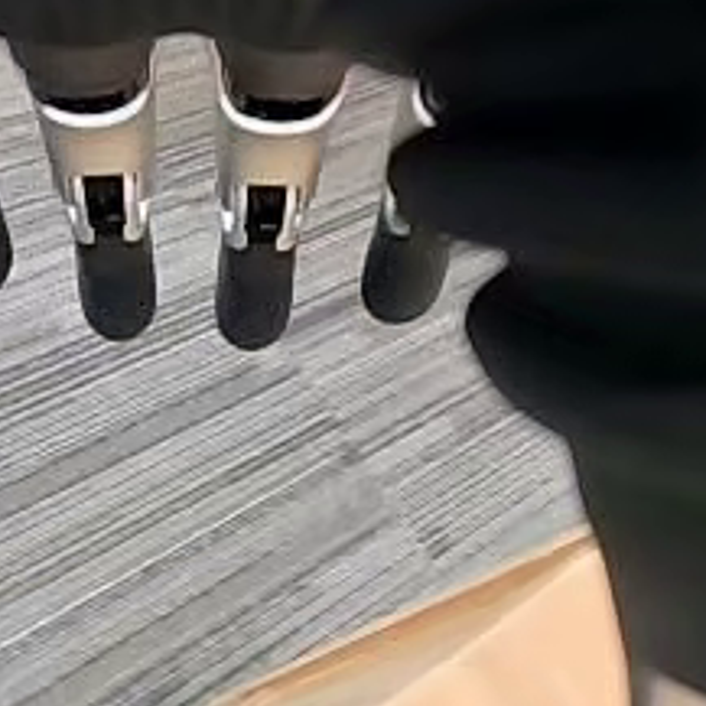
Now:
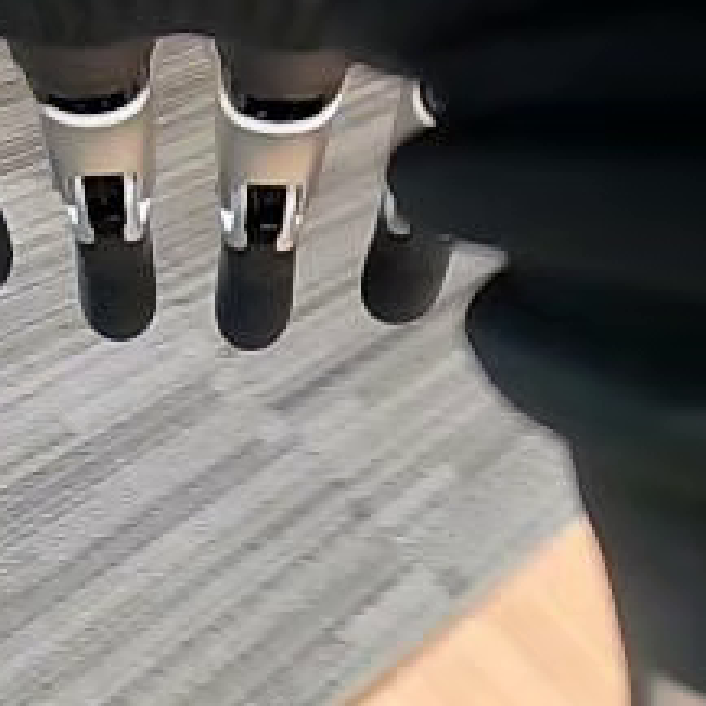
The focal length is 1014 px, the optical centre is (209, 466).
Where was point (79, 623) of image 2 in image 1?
[39, 532]
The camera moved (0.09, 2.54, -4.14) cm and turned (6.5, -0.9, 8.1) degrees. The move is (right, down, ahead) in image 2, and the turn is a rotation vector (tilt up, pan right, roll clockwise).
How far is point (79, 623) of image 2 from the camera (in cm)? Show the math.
Same point in image 1: (39, 532)
Lens distortion: small
Corrected for the turn = (39, 532) rotated by (-6.5, 0.9, -8.1) degrees = (72, 671)
Shift in y = 671 - 623 = 48 px
Pixels from centre = 671 - 466 = 205 px
Depth = (focal length * move down - pixels from centre * move ahead) / shift = (1014 * 2.54 - 205 * (-4.14)) / 48 = (2575.56 - (-848.7)) / 48 = 3424.26 / 48 = 71.3 cm
